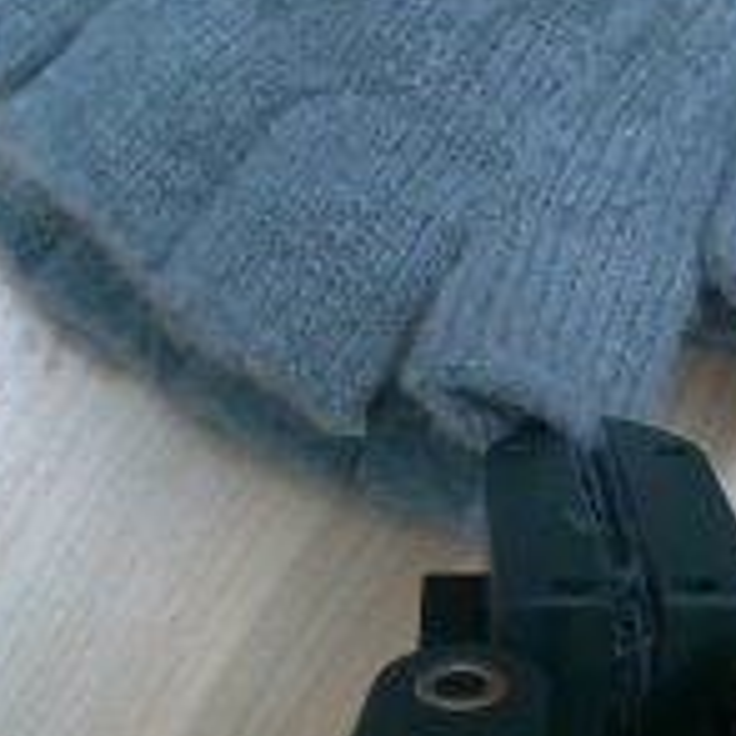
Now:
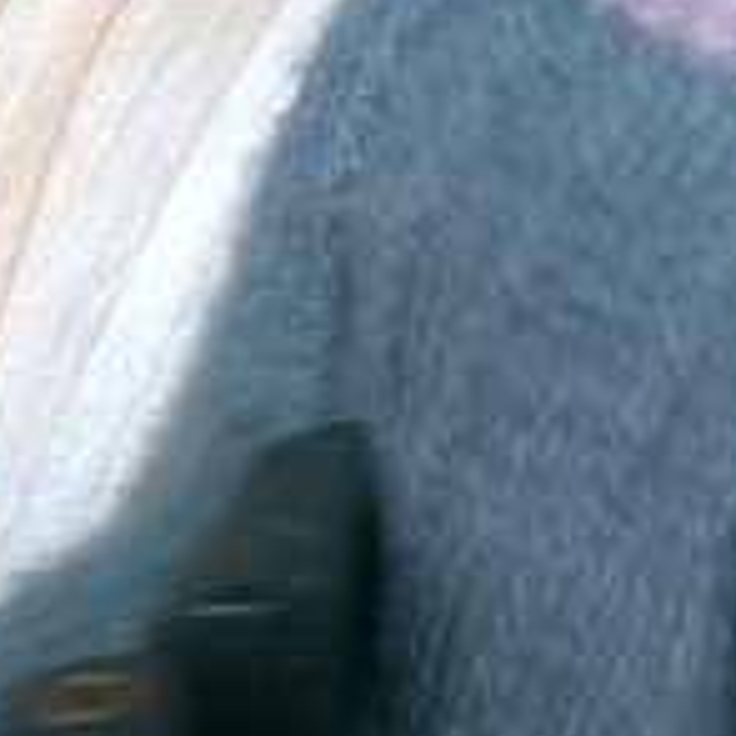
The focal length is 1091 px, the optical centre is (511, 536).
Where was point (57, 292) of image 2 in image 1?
out of view
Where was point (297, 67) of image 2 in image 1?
out of view
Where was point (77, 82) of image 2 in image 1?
out of view
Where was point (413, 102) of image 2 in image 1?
out of view
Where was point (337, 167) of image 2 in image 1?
out of view
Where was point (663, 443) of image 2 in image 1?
out of view
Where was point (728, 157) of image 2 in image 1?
out of view
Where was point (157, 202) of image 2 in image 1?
out of view
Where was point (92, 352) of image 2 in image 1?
out of view
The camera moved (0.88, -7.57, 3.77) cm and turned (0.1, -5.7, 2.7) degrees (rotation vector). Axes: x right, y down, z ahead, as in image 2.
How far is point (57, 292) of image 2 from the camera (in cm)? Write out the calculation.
Match in image 1: out of view, so can't triangulate
Depth by eye ≈ 12.0 cm
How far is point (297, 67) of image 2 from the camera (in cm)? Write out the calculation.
Match in image 1: out of view, so can't triangulate
Depth by eye ≈ 12.4 cm
